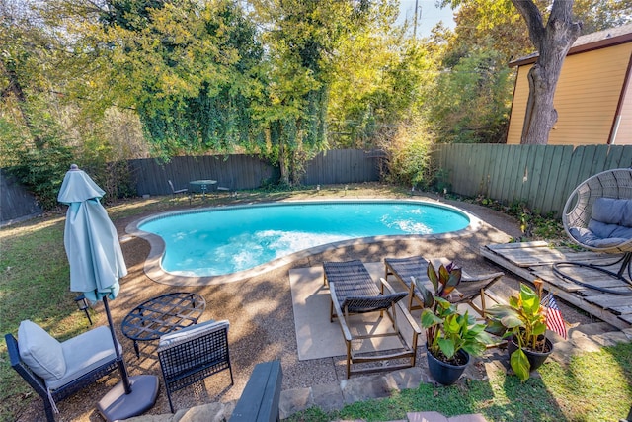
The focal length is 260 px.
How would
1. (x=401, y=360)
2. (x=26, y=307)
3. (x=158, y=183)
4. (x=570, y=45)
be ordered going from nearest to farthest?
(x=401, y=360) → (x=26, y=307) → (x=570, y=45) → (x=158, y=183)

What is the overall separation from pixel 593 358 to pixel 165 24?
1107 cm

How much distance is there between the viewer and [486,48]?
13914 millimetres

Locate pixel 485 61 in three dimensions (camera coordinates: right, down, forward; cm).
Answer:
(900, -792, 1385)

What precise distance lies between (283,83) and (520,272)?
9016mm

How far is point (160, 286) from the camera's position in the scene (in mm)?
4250

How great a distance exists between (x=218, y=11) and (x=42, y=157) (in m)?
7.14

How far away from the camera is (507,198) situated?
779 cm

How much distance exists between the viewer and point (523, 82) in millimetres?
10867

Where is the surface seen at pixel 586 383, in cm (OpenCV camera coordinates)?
(225, 144, 218)

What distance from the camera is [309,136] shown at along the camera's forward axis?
11.0m

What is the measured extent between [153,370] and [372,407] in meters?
2.29

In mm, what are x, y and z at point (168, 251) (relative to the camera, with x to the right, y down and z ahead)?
(-3637, 998, 6422)

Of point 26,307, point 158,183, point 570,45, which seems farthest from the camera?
point 158,183

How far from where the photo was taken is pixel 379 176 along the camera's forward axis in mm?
13219

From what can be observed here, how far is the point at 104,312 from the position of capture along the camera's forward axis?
12.0 ft

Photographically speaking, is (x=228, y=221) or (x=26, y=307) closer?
(x=26, y=307)

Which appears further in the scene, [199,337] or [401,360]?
[401,360]

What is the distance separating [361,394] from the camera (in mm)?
2148

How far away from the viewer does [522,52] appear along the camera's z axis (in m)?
14.6

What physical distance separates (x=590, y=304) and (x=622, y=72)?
9297 mm

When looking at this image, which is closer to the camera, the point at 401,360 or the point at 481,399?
the point at 481,399

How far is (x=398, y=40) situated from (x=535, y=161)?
951cm
